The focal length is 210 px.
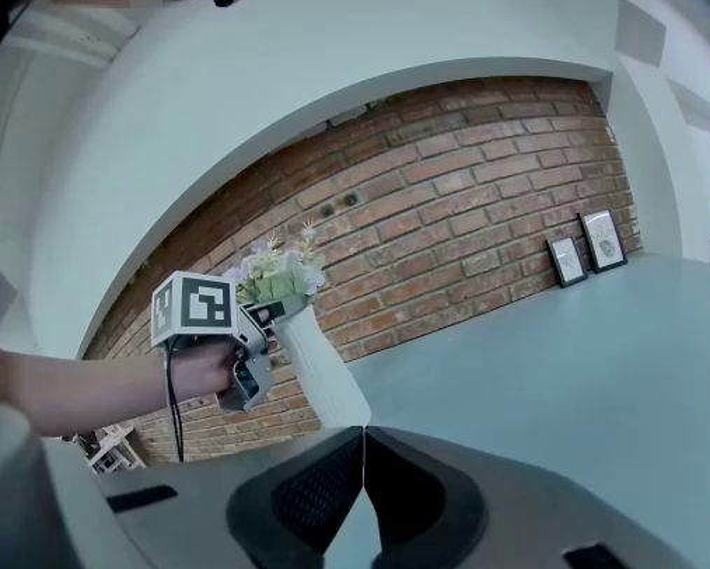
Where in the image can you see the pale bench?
(595, 362)

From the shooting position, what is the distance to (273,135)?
490 mm

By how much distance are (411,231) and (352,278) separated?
20.8cm

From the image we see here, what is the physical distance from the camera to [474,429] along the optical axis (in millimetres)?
228

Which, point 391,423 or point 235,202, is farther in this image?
point 235,202

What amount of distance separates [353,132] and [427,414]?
2.322 feet

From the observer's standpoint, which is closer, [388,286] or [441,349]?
[441,349]

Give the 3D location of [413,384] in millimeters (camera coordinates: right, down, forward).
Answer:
(122, 205, 395)

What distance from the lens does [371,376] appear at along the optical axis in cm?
50.0

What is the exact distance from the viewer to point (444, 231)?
22.01 inches

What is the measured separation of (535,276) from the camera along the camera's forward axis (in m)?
0.531

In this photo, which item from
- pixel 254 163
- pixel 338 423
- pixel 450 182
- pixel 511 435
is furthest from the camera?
pixel 254 163

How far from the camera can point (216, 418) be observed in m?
0.754

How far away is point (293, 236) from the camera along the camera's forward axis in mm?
614

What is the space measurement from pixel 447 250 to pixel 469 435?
0.467 meters

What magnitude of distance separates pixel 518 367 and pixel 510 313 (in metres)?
0.252

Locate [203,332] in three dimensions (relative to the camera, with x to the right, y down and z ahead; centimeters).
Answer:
(-14.6, 4.1, 17.7)

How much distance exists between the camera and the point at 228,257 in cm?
64.8
